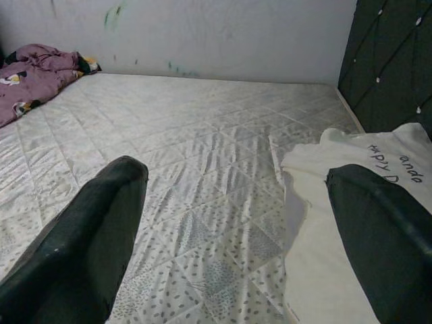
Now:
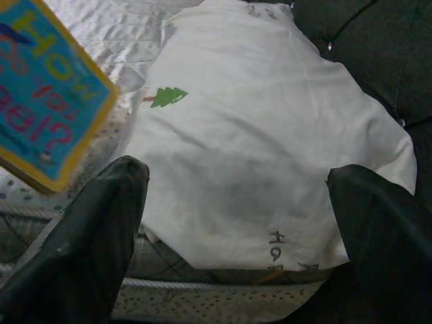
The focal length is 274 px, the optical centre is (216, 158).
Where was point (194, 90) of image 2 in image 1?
out of view
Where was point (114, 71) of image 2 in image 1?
[244, 238]
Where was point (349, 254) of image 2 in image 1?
on the gripper
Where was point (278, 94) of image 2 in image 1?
out of view
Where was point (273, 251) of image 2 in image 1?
out of view
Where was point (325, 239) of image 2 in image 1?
out of view
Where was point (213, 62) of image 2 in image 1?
hidden
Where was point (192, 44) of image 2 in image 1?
[334, 251]
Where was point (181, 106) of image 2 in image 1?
out of view
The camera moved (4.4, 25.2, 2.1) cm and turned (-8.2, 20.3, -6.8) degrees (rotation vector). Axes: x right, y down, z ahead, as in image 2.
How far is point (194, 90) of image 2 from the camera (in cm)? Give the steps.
In image 1: out of view, so can't triangulate
Estimated depth: about 32.2 cm
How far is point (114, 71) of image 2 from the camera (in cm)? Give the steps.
In image 1: (244, 238)
Lens distortion: small
Without the rotation = (244, 238) rotated by (8.2, -20.3, 6.8) degrees = (139, 195)
Parallax in y = 195 - 71 = 124 px
Pixels from centre = 195 - 158 = 37 px
Depth = (focal length * move down - pixels from centre * move ahead) / parallax = (274 * 25.2 - 37 * 2.1) / 124 = (6904.8 - 77.7) / 124 = 6827.1 / 124 = 55.1 cm
